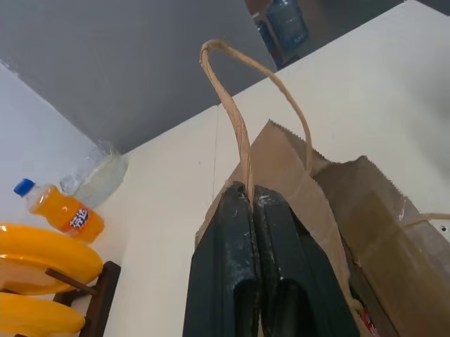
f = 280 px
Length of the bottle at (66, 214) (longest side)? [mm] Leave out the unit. 153
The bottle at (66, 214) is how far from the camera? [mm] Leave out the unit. 469
